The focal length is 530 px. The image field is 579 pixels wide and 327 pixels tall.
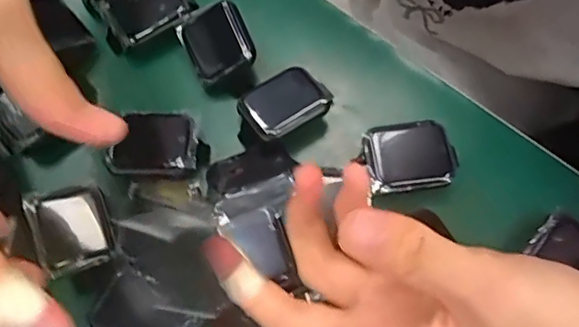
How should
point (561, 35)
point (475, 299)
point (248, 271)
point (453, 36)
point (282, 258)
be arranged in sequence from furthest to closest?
1. point (453, 36)
2. point (561, 35)
3. point (282, 258)
4. point (248, 271)
5. point (475, 299)

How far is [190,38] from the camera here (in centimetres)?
29.6

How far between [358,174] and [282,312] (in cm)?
6.4

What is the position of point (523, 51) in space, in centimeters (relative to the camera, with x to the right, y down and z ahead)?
(14.9, -7.1, 33.5)

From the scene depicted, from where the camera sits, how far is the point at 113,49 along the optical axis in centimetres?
30.7

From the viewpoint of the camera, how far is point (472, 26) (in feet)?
1.19

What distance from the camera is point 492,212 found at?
32.0 cm

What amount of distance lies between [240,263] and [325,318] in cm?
4.0

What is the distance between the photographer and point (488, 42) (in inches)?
14.14

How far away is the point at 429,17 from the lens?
1.285 feet

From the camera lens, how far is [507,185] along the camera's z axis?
0.32 meters

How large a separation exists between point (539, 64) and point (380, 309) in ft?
0.71

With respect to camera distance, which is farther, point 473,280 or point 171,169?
point 171,169

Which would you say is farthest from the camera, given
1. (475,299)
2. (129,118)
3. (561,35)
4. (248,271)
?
(561,35)

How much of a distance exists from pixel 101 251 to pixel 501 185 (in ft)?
0.76

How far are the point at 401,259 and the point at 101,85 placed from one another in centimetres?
21.2

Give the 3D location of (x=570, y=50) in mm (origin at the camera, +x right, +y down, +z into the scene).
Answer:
(162, -65, 304)

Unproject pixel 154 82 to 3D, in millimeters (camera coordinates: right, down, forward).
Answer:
(-78, -47, 305)

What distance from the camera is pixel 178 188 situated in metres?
0.20

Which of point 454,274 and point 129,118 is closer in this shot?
point 454,274

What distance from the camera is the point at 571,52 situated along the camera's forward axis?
0.997ft

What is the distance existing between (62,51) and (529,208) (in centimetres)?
28.2
